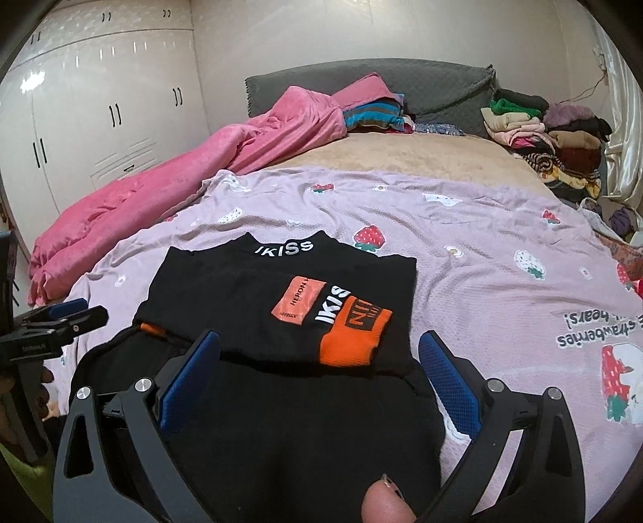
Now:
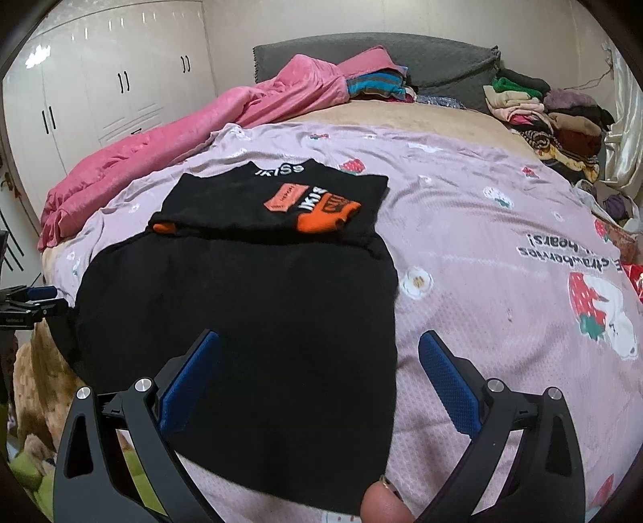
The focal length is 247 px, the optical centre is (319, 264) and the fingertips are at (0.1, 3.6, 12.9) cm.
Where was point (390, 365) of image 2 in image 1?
out of view
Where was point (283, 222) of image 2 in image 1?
[299, 348]
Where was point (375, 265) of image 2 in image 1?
[419, 413]
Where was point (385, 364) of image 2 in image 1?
out of view
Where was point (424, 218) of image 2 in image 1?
[462, 318]
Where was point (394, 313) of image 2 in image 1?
[440, 466]
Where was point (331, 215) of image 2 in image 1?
[360, 336]
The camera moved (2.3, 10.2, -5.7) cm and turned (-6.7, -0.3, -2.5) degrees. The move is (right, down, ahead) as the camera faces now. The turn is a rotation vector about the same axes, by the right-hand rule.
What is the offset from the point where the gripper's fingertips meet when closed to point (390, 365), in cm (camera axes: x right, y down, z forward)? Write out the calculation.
In image 1: out of view, so can't triangulate
Depth ≈ 15.9 cm
Right of the camera ≈ 5.0 cm
Down from the camera ≈ 7.2 cm
From the fingertips = (right, down, depth) - fingertips = (5.0, 7.2, 15.9) - (0.1, 3.6, 12.9) = (4.9, 3.6, 3.0) cm
Would closing now pinch that exact spot? no
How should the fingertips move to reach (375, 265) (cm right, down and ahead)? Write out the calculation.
In image 1: (419, 413)
Lens distortion: too large to triangulate
Depth ≈ 23.1 cm
Right of the camera = (x - centre x) * depth / focal length = (375 - 319) * 23.1 / 247 = 5.2 cm
Down from the camera = (y - centre y) * depth / focal length = (265 - 264) * 23.1 / 247 = 0.1 cm
From the fingertips = (right, down, depth) - fingertips = (5.2, 0.1, 23.1) - (0.1, 3.6, 12.9) = (5.1, -3.5, 10.2) cm
Would closing now pinch that exact spot? no
